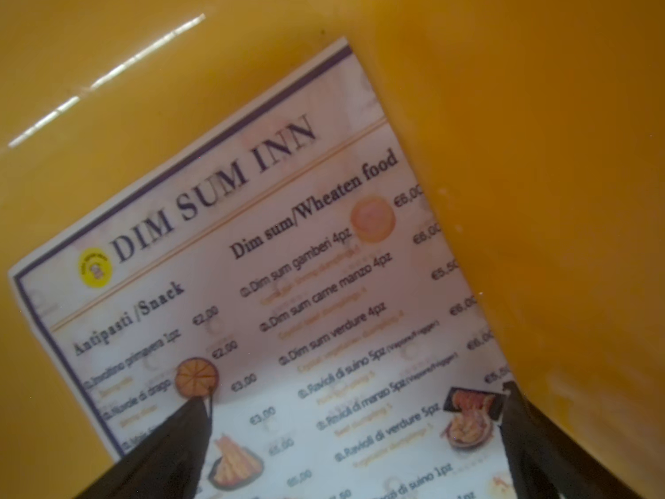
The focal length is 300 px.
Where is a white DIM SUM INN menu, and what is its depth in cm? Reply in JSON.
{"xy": [262, 285], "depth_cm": 9.7}
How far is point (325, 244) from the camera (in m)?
0.094
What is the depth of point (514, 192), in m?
0.091
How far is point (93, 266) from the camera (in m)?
0.099
